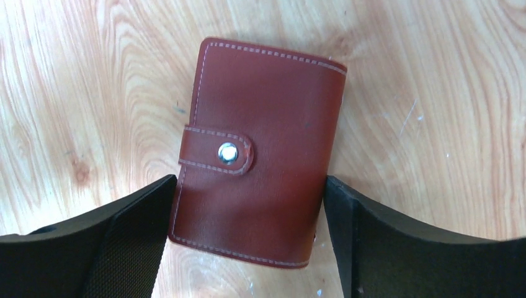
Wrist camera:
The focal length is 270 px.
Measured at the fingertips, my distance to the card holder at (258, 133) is 3.6 centimeters.
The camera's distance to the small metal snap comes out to 12.4 centimeters.
